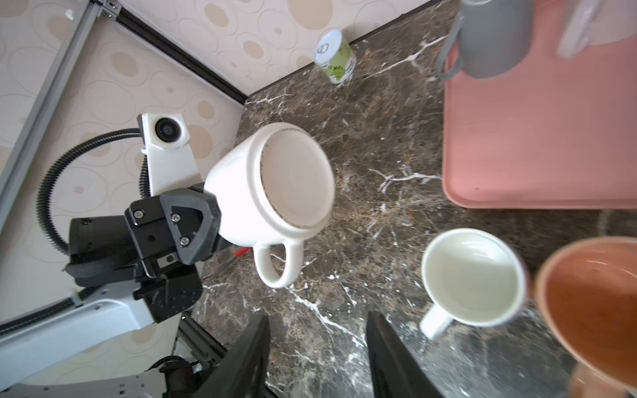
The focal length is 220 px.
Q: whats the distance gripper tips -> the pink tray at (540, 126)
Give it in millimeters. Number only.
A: 342
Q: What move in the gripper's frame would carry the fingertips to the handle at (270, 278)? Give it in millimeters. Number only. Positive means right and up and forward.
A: (-36, -46, 69)
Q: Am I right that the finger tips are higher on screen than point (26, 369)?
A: Yes.
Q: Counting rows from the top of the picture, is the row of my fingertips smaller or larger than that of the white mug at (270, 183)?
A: Larger.
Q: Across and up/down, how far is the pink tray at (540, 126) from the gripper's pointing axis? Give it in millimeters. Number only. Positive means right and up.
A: (269, 39)
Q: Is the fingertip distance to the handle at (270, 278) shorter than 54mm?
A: No.
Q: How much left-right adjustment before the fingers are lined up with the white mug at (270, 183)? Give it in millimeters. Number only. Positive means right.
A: -29
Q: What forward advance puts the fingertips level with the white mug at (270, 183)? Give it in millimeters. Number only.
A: 74
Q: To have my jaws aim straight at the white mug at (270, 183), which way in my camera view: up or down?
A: up
